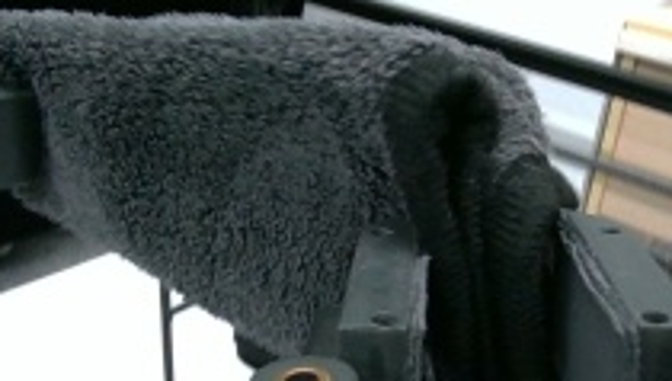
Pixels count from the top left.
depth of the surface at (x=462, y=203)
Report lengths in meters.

It's roughly 0.101 m from the lens.

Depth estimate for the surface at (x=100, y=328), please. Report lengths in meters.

0.566 m or so.

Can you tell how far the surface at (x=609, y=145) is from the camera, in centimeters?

Looks like 139.1 cm.

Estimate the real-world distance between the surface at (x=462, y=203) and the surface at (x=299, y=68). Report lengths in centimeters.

About 4.8 cm, straight-line.

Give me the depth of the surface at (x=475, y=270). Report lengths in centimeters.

The camera is 10.0 cm from the surface at (x=475, y=270).

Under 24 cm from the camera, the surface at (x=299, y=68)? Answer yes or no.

Yes

